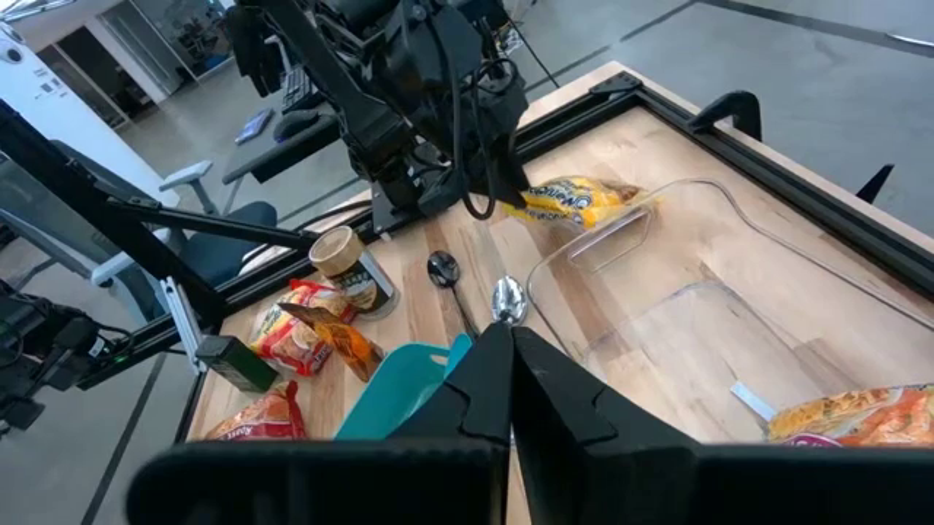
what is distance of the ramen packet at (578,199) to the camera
47.4 centimetres
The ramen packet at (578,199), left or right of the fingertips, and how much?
right 10.0 centimetres
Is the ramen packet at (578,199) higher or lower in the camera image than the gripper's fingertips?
higher
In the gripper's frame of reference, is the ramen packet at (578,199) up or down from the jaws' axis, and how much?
down 4.9 centimetres
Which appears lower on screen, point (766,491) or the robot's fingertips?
point (766,491)
